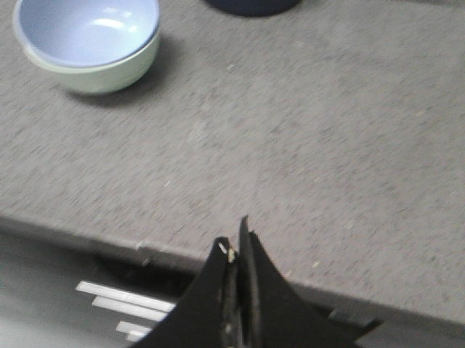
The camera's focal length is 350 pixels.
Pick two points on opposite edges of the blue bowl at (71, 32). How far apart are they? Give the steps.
True size ≈ 12.9 cm
Edges: (16, 33), (153, 33)
Size in the image = 153 − 16 = 137 px
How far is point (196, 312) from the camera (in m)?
0.073
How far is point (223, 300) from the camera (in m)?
0.078
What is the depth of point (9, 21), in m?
0.485
